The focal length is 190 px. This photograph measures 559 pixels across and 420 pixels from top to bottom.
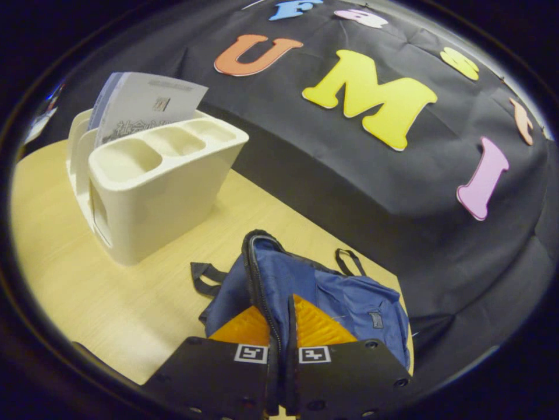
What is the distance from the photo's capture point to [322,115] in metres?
0.464

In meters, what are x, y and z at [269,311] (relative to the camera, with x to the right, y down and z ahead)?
(-0.007, 0.074, 0.104)

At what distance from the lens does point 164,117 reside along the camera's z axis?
20.7 cm

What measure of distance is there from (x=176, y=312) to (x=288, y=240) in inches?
12.93

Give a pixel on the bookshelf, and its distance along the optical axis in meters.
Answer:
(158, 181), 0.153 meters

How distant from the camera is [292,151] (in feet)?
1.715

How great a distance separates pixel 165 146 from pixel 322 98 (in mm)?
457

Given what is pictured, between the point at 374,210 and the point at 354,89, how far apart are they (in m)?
0.423

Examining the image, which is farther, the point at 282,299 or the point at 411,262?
the point at 411,262

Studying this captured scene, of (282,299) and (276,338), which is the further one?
(282,299)

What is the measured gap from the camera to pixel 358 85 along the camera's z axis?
39.3 centimetres

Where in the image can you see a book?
(145, 108)

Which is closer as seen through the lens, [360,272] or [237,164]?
[360,272]

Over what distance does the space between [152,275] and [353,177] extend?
530 mm

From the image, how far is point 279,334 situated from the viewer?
0.081 meters

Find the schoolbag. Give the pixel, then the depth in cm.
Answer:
(349,298), 27.9 cm

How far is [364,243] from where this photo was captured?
57.1cm

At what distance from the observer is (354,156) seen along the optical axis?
0.473 m

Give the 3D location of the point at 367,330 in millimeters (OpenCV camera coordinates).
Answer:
(148, 234, 227)

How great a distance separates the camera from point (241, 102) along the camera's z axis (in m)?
0.508
